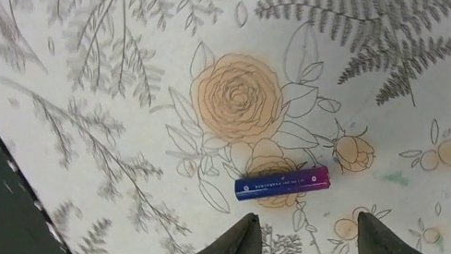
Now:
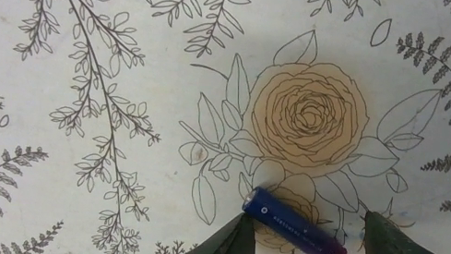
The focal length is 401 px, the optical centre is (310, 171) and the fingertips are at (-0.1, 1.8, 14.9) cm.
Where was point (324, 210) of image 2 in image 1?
[295, 157]
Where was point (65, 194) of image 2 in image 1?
[134, 242]
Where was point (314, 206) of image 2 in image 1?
[286, 157]
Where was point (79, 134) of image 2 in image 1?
[119, 196]
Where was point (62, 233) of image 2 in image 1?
out of view
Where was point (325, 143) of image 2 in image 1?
[260, 109]
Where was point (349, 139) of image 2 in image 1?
[273, 95]
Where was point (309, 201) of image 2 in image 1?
[280, 156]
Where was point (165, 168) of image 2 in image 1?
[177, 189]
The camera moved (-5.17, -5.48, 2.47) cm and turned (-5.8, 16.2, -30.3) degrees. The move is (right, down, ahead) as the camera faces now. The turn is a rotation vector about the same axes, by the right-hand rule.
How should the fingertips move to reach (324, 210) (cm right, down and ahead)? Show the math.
Same point in image 1: (295, 157)
Lens distortion: small
With the camera's turn undone = (295, 157) rotated by (5.8, -16.2, 30.3) degrees = (203, 79)
Parallax in y = 79 - 210 = -131 px
Pixels from centre = 79 - 171 = -92 px
Depth = (focal length * move down - pixels from centre * move ahead) / parallax = (401 * (-5.48) - (-92) * 2.47) / (-131) = (-2197.48 - (-227.24)) / (-131) = -1970.24 / (-131) = 15.0 cm
Right of the camera = (x - centre x) * depth / focal length = (324 - 310) * 15.0 / 401 = 0.5 cm
Down from the camera = (y - centre y) * depth / focal length = (210 - 171) * 15.0 / 401 = 1.5 cm
From the fingertips = (right, down, depth) - fingertips = (0.5, 1.5, 15.0) - (-0.1, 1.8, 14.9) = (0.6, -0.3, 0.1) cm
Between the fingers? yes
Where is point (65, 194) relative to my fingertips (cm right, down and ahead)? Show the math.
Same point in image 1: (134, 242)
Lens distortion: small
With the camera's turn undone = (134, 242) rotated by (5.8, -16.2, 30.3) degrees = (-24, 61)
Parallax in y = 61 - 194 = -133 px
Pixels from centre = 61 - 171 = -110 px
Depth = (focal length * move down - pixels from centre * move ahead) / parallax = (401 * (-5.48) - (-110) * 2.47) / (-133) = (-2197.48 - (-271.7)) / (-133) = -1925.78 / (-133) = 14.5 cm
Right of the camera = (x - centre x) * depth / focal length = (65 - 310) * 14.5 / 401 = -8.9 cm
Down from the camera = (y - centre y) * depth / focal length = (194 - 171) * 14.5 / 401 = 0.8 cm
From the fingertips = (right, down, depth) - fingertips = (-8.9, 0.8, 14.5) - (-0.1, 1.8, 14.9) = (-8.8, -1.0, -0.4) cm
Between the fingers? no
